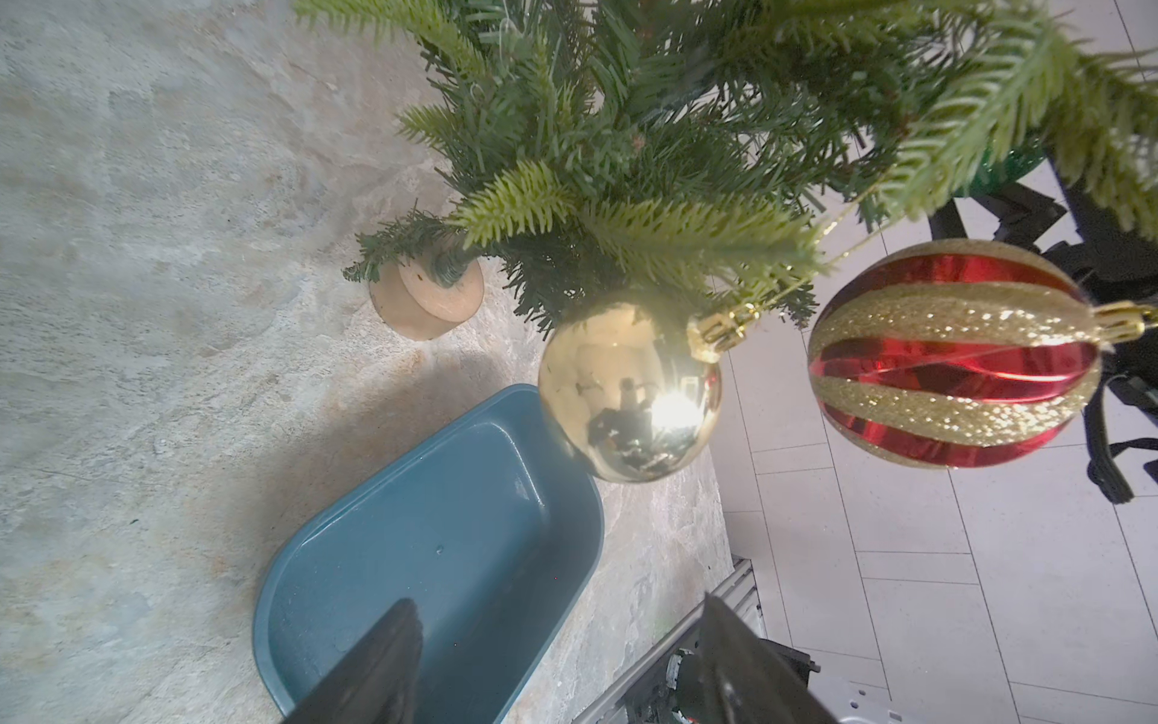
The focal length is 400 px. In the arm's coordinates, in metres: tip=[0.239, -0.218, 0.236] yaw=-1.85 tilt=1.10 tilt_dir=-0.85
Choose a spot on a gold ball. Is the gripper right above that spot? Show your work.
Gold ball: at (629, 370)
Where the gripper would land: (284, 575)
Offset right in the image ~ 0.007 m
Offset up in the image ~ 0.054 m
Image right, in the arm's axes = (cos(yaw), sin(yaw)) = (cos(-1.85), sin(-1.85)) = (-0.276, -0.961)
Image up, in the arm's axes = (-sin(yaw), cos(yaw)) = (0.961, -0.276)
Move = offset right * image right + offset up * image up = 0.007 * (-0.276, -0.961) + 0.054 * (0.961, -0.276) = (0.050, -0.022) m
Target = tip + move = (0.239, -0.218) + (0.050, -0.022) = (0.289, -0.240) m
Length of the move = sqrt(0.050**2 + (-0.022)**2) = 0.055 m
Lined up (within 0.02 m)? 0.055 >= 0.02, so no
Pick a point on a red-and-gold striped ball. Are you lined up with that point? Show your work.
Red-and-gold striped ball: at (955, 368)
Where the gripper would land: (284, 575)
Offset right in the image ~ 0.097 m
Offset up in the image ~ 0.063 m
Image right, in the arm's axes = (cos(yaw), sin(yaw)) = (cos(-1.85), sin(-1.85)) = (-0.276, -0.961)
Image up, in the arm's axes = (-sin(yaw), cos(yaw)) = (0.961, -0.276)
Move = offset right * image right + offset up * image up = 0.097 * (-0.276, -0.961) + 0.063 * (0.961, -0.276) = (0.034, -0.111) m
Target = tip + move = (0.239, -0.218) + (0.034, -0.111) = (0.273, -0.329) m
Length of the move = sqrt(0.034**2 + (-0.111)**2) = 0.116 m
Lined up (within 0.02 m)? 0.116 >= 0.02, so no
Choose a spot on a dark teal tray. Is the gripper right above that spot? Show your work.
Dark teal tray: at (472, 529)
Where the gripper would land: (284, 575)
Offset right in the image ~ 0.128 m
Offset up in the image ~ 0.028 m
Image right, in the arm's axes = (cos(yaw), sin(yaw)) = (cos(-1.85), sin(-1.85)) = (-0.276, -0.961)
Image up, in the arm's axes = (-sin(yaw), cos(yaw)) = (0.961, -0.276)
Move = offset right * image right + offset up * image up = 0.128 * (-0.276, -0.961) + 0.028 * (0.961, -0.276) = (-0.008, -0.131) m
Target = tip + move = (0.239, -0.218) + (-0.008, -0.131) = (0.231, -0.349) m
Length of the move = sqrt((-0.008)**2 + (-0.131)**2) = 0.131 m
Lined up (within 0.02 m)? 0.131 >= 0.02, so no
